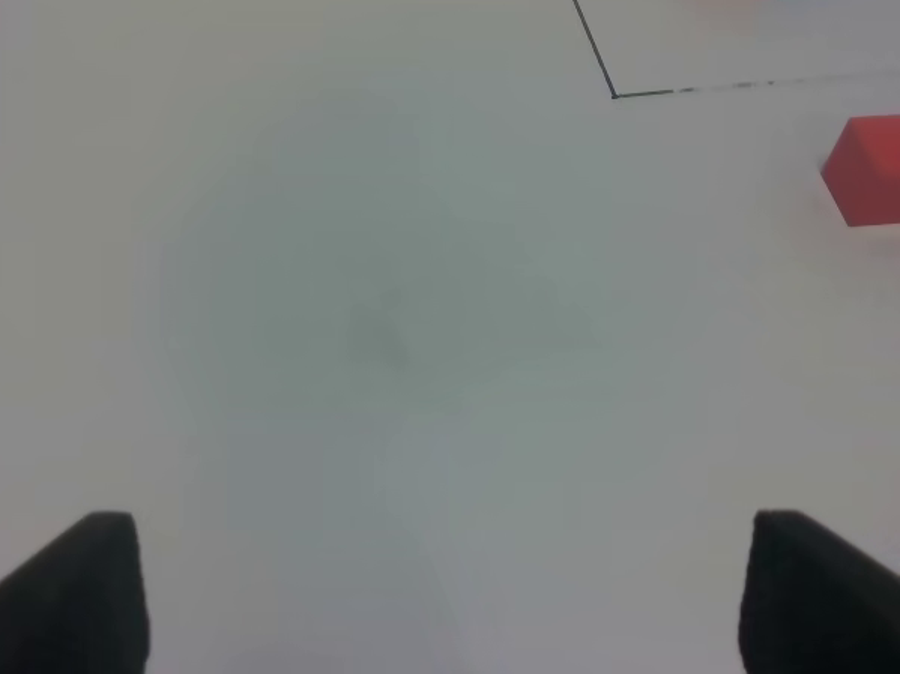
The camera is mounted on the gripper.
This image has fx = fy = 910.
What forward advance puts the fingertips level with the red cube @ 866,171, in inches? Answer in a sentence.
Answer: In the gripper's forward direction, the gap from the tips to the red cube @ 866,171 measures 14 inches.
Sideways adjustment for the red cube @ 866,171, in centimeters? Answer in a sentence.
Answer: For the fingers to line up with the red cube @ 866,171, the hand should shift 22 centimeters to the right.
